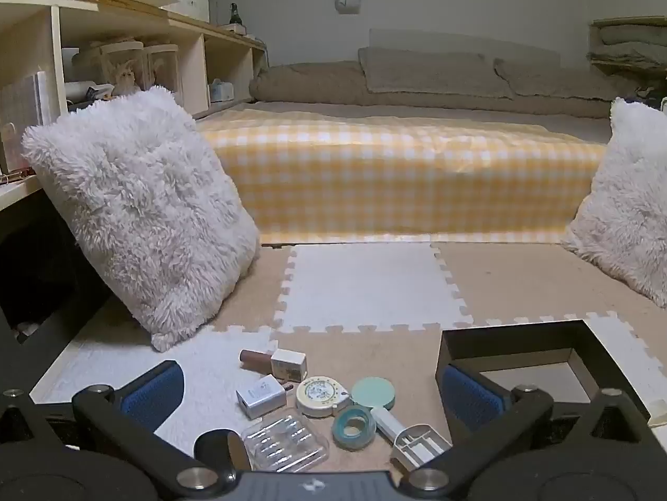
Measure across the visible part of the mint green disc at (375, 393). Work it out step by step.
Real span ≈ 4.9 cm
Edges: (351, 393), (395, 393)
Span in pixels = 395 − 351 = 44 px
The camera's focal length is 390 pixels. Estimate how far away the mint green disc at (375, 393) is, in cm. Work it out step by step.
Distance = focal length × real span / span in pixels = 390 × 4.9 / 44 = 43.4 cm
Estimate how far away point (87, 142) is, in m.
0.422
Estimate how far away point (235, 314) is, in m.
0.594
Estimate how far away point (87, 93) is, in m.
0.614
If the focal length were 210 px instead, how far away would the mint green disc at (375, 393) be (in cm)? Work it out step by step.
Distance = focal length × real span / span in pixels = 210 × 4.9 / 44 = 23.4 cm
